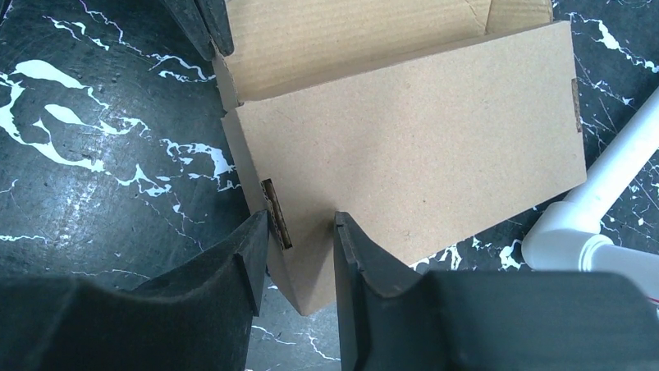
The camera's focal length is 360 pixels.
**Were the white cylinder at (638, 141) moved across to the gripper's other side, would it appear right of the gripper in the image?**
no

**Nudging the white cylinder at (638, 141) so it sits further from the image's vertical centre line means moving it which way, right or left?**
right

